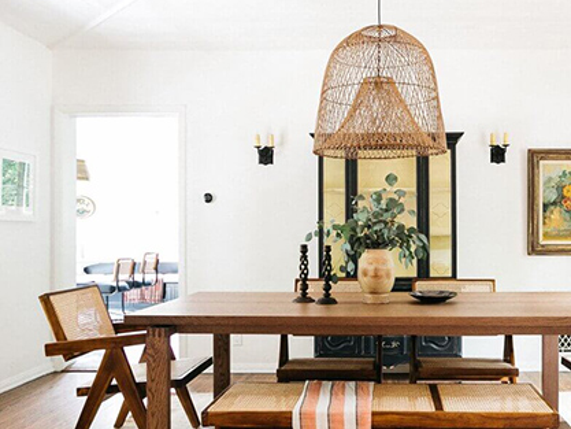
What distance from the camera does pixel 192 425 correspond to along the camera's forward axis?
350 centimetres

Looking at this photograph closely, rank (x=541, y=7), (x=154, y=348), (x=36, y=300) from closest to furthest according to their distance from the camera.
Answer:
(x=154, y=348)
(x=541, y=7)
(x=36, y=300)

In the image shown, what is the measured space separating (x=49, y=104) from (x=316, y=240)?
2.44m

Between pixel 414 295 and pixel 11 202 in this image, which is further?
pixel 11 202

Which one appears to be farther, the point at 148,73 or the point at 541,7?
the point at 148,73

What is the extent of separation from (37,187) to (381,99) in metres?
3.28

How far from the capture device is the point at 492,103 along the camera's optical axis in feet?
16.3

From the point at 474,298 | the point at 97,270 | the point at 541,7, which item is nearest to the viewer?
the point at 474,298

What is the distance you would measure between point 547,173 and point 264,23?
250cm

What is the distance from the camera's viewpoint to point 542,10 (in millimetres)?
4275

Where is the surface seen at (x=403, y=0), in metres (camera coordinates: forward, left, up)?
(4.26, -0.82, 1.47)

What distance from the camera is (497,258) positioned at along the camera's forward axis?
4.93 meters

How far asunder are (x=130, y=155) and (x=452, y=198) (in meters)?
7.76

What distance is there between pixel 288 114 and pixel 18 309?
250 cm

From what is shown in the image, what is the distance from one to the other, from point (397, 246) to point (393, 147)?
487 mm

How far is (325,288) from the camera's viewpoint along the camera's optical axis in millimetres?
3225

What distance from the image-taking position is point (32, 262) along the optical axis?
5.18m

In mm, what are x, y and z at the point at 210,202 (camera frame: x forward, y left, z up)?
(5311, 592, 99)

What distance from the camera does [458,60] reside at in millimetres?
5003

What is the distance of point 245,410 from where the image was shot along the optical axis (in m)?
2.46

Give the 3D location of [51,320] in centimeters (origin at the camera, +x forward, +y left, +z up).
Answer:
(314, 108, -50)

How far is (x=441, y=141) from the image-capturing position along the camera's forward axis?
3.04 m
